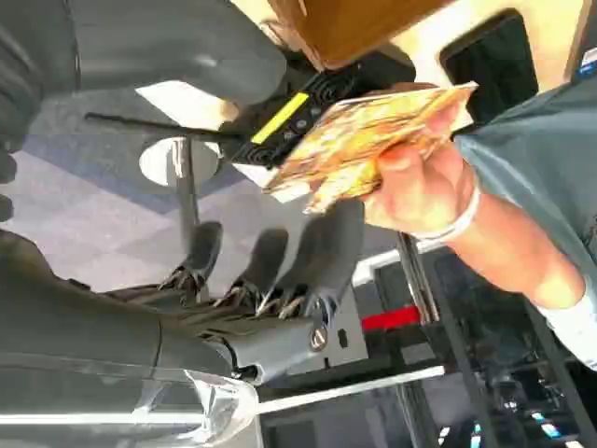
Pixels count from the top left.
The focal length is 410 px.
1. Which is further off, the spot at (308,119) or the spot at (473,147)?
the spot at (473,147)
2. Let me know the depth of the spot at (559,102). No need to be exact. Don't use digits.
fifty-nine centimetres
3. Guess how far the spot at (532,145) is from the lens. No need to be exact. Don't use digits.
sixty centimetres
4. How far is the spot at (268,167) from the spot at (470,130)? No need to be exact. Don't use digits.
thirty-four centimetres
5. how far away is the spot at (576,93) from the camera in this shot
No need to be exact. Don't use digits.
fifty-eight centimetres
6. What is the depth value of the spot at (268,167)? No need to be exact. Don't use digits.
forty-six centimetres
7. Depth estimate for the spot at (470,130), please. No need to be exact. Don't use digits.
sixty-two centimetres
